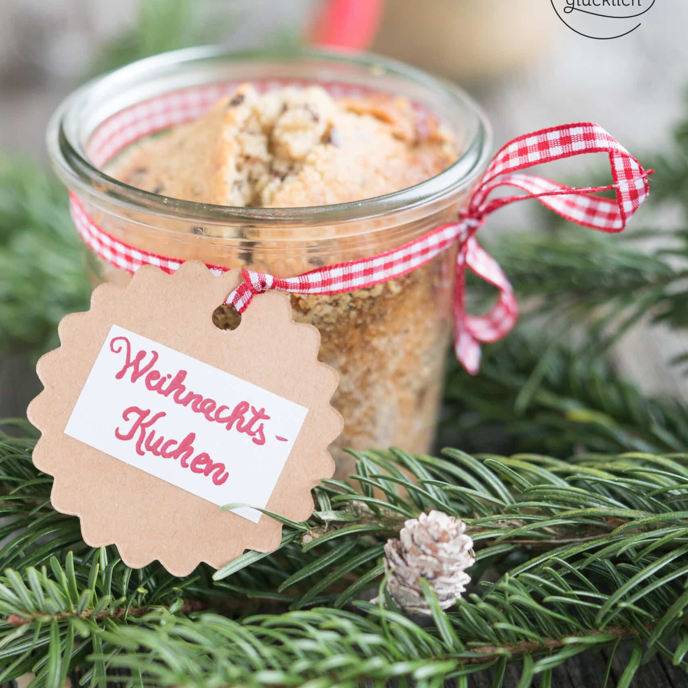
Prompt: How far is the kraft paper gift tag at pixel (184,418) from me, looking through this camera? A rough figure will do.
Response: 282 mm

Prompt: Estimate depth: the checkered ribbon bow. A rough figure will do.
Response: 309 mm

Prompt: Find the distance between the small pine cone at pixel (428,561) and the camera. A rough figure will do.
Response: 264 mm

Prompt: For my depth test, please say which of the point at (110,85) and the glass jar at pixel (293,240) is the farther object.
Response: The point at (110,85)

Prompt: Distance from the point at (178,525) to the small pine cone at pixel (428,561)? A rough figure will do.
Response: 53 mm

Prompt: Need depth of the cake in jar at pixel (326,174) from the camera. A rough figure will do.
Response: 305 mm

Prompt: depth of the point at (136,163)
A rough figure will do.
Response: 330 mm

